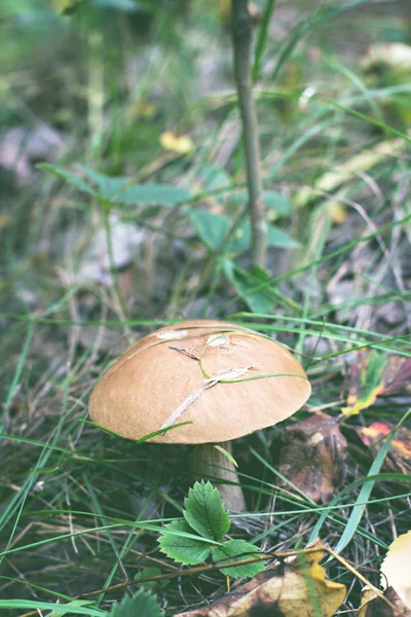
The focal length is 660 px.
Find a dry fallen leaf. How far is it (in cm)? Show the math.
Pixel: (282, 592)
Edge pixels: (177, 615), (341, 584)
Span in pixels = sqrt((341 - 177)^2 + (615 - 584)^2) = 167 px
True span: about 6.1 cm
Distance from the camera = focal length * true span / span in pixels = 660 * 6.1 / 167 = 24.1 cm
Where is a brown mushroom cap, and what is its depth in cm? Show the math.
Pixel: (184, 377)
Edge pixels: (91, 394), (305, 375)
Span in pixels = sqrt((305 - 91)^2 + (394 - 375)^2) = 215 px
True span: about 8.7 cm
Distance from the camera = focal length * true span / span in pixels = 660 * 8.7 / 215 = 26.7 cm
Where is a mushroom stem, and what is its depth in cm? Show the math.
Pixel: (219, 472)
Edge pixels: (200, 444), (244, 510)
Span in pixels = sqrt((244 - 200)^2 + (510 - 444)^2) = 79 px
True span: about 3.5 cm
Distance from the camera = focal length * true span / span in pixels = 660 * 3.5 / 79 = 29.2 cm
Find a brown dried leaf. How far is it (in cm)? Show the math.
Pixel: (313, 456)
Edge pixels: (313, 414), (315, 501)
Span in pixels = sqrt((315 - 313)^2 + (501 - 414)^2) = 87 px
True span: about 3.9 cm
Distance from the camera = focal length * true span / span in pixels = 660 * 3.9 / 87 = 29.6 cm
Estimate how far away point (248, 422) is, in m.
0.25
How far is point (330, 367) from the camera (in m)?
0.35
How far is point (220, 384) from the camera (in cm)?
26.1
